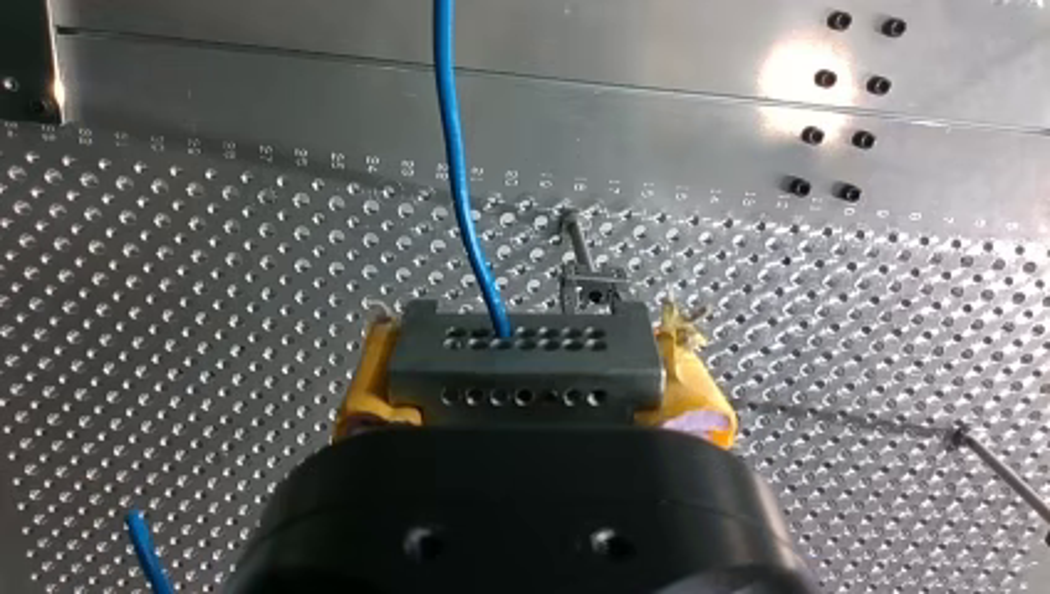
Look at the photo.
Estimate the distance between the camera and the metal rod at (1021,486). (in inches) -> Approximately 17.6 in
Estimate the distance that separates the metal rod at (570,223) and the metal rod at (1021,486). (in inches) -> Approximately 12.3 in
